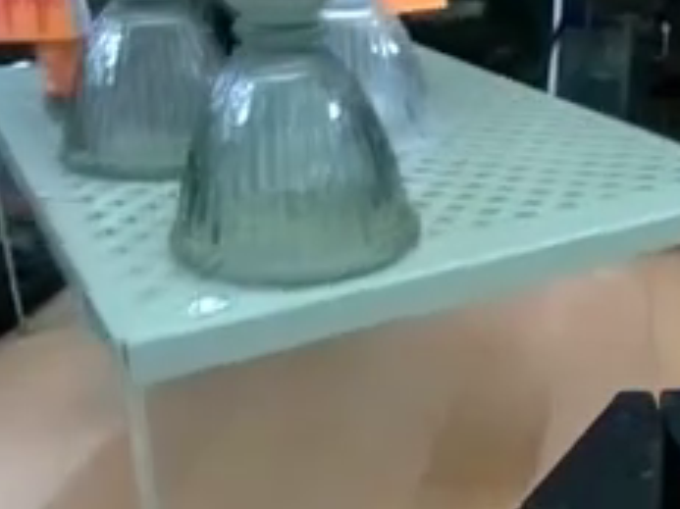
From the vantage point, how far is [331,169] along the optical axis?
26.1cm

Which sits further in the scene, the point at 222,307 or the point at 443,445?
the point at 443,445

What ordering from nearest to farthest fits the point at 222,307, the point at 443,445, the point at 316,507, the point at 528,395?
the point at 222,307 → the point at 316,507 → the point at 443,445 → the point at 528,395

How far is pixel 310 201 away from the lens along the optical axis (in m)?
0.259

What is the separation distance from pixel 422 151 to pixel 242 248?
118 mm

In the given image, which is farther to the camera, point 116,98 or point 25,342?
point 25,342

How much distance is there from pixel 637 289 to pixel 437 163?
0.812ft

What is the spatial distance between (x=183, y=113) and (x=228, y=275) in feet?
0.308

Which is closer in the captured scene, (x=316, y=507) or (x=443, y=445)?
(x=316, y=507)

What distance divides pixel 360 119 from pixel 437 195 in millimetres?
53

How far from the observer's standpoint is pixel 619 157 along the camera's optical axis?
0.338m

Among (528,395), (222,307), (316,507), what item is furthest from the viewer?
(528,395)

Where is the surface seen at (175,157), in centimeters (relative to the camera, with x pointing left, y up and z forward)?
(5.2, 3.2, 33.6)

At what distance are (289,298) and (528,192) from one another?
10.2 centimetres

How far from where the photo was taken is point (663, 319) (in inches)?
19.92

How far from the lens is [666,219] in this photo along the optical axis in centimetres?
28.6

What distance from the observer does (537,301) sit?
1.764 feet

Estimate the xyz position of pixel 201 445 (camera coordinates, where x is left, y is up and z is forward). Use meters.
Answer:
(0.057, -0.083, 0.436)

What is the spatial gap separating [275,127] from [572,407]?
23.9cm

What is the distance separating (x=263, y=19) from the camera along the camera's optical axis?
266mm

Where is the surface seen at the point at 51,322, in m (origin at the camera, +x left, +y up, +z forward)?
(0.151, -0.037, 0.562)

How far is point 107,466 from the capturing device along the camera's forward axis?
43.0cm

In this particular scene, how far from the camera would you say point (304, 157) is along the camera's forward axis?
26.0 centimetres
